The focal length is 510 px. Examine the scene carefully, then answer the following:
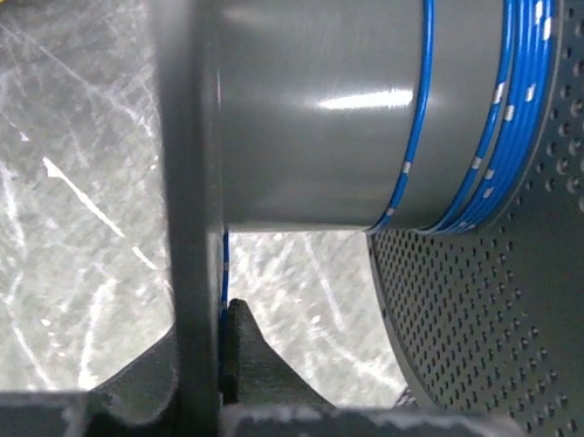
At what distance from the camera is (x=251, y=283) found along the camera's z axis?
1.662 feet

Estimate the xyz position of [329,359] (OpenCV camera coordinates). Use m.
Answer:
(0.038, 0.148, 0.530)

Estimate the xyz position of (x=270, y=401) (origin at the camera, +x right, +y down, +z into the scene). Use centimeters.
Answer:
(-0.3, 2.8, 7.5)

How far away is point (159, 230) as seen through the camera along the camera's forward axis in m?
0.474

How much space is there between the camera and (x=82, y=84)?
0.467 meters

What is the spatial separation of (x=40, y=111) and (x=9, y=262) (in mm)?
140

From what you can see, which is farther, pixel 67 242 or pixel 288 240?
pixel 288 240

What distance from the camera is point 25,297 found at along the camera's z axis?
1.341 ft

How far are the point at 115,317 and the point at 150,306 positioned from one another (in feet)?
0.109

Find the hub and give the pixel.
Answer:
[310, 91]

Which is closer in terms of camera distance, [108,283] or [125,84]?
[108,283]

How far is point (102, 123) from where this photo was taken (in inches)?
18.45

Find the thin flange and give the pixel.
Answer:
(184, 138)

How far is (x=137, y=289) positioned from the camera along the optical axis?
0.454 metres

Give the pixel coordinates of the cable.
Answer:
[497,91]

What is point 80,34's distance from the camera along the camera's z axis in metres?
0.475

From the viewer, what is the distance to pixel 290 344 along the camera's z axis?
51.3 centimetres

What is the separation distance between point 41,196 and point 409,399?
43.5 centimetres

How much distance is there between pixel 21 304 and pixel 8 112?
0.561 ft
